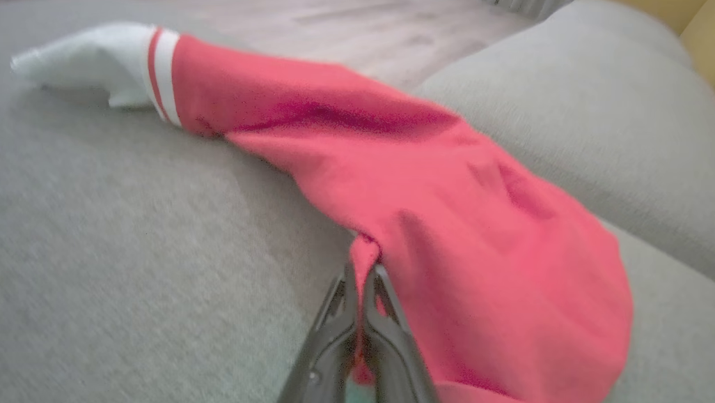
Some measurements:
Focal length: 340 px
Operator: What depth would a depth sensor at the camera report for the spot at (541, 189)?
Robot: Looks like 202 mm.
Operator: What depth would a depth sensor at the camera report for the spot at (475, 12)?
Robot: Looks like 2603 mm.
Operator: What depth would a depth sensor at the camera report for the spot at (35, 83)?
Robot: Looks like 243 mm.
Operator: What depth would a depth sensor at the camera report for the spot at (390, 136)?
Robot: Looks like 223 mm.
